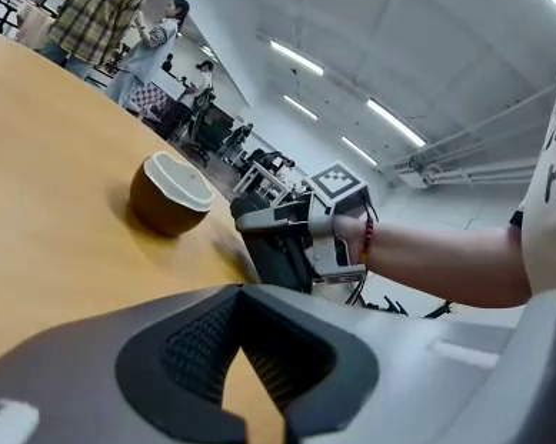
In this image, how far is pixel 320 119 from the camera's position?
550.4 centimetres

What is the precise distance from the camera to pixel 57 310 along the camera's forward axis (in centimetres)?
8.5

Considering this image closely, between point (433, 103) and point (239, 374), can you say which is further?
point (433, 103)

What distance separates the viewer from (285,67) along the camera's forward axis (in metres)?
4.76

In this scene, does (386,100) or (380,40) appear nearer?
(380,40)

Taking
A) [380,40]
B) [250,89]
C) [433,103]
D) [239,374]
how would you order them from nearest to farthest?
1. [239,374]
2. [380,40]
3. [433,103]
4. [250,89]

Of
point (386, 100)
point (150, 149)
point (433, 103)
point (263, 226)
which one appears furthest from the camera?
point (386, 100)

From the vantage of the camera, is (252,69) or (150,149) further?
(252,69)

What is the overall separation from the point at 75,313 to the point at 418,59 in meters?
4.27

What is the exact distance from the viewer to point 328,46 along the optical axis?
344.1 centimetres

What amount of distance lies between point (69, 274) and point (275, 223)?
22.8cm

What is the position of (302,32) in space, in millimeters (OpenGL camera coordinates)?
(641, 3797, -3375)

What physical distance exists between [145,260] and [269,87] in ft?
20.23

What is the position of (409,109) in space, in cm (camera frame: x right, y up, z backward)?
(279.1, 218.4, -379.5)

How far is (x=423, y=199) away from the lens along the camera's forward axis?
16.385 ft

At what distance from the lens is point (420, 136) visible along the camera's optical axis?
10.944ft

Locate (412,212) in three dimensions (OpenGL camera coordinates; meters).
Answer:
(3.353, 0.156, -5.102)

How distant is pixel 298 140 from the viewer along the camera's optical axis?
5.48m

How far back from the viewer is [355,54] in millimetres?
3283

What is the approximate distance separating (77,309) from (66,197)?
114 millimetres

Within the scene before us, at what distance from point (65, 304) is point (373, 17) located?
4.10m

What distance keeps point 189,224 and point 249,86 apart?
599.5 centimetres

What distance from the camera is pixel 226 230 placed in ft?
1.29
